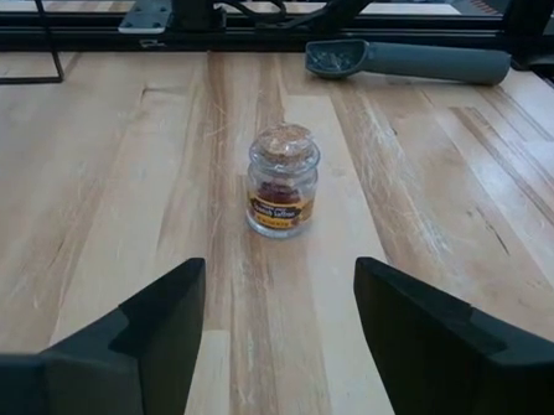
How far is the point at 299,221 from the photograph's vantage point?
0.242 meters

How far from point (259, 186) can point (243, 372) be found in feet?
0.326

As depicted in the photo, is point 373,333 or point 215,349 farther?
point 215,349

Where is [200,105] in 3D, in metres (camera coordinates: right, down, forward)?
(-0.071, -0.093, 0.363)

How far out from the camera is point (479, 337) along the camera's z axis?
2.61 inches

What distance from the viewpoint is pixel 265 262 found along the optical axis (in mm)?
234

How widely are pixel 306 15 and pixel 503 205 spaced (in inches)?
11.89

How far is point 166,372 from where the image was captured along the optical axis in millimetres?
69

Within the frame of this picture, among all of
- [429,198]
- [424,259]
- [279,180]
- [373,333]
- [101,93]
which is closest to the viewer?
[373,333]

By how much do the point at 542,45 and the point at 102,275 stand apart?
518 millimetres

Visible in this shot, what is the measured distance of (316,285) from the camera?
0.224 meters

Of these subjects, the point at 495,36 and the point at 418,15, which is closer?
the point at 495,36

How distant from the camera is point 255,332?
0.656 ft

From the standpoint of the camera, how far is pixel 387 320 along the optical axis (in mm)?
90

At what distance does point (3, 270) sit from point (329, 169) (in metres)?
0.222

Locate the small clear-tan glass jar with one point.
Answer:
(284, 181)

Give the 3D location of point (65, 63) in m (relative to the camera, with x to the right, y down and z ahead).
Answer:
(-0.229, -0.155, 0.417)

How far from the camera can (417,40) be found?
46.0 centimetres
